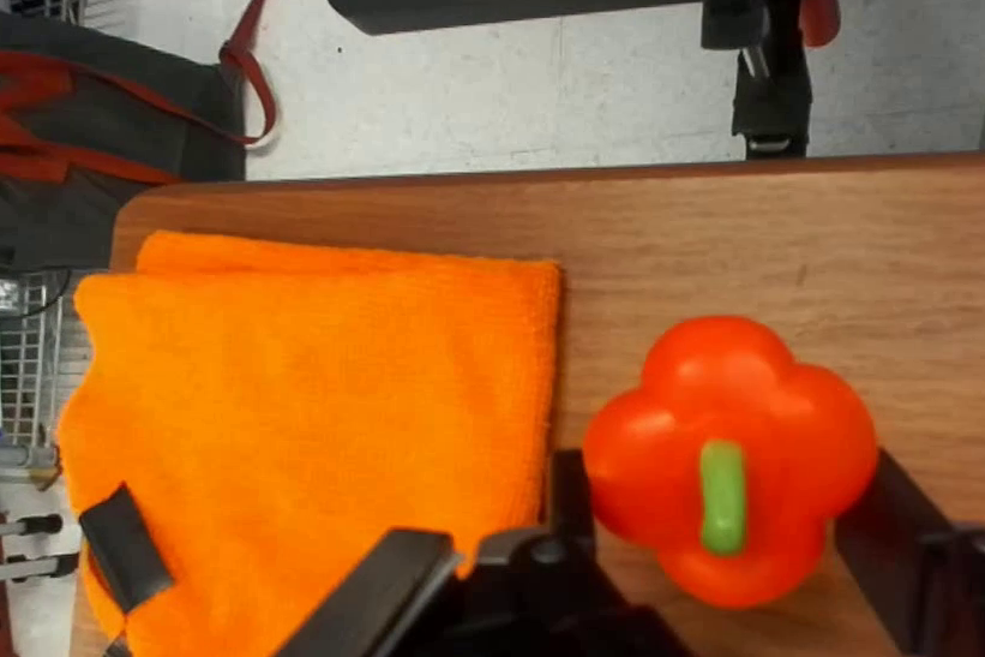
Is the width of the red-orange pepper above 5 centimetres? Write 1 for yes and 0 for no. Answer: 0
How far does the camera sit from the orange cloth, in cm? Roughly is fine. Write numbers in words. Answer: Twenty-five centimetres
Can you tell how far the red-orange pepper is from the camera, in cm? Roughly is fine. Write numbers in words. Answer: Fourteen centimetres
